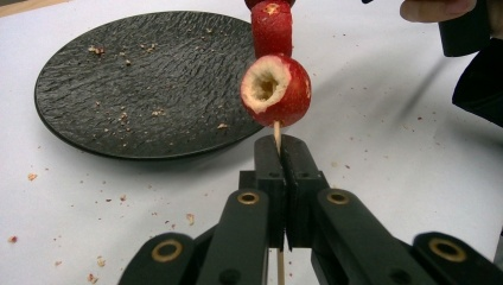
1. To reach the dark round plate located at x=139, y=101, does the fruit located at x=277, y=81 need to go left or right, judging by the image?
left
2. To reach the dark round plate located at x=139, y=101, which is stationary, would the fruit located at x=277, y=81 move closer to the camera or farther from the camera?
farther
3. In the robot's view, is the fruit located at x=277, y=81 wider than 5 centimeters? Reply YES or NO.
NO
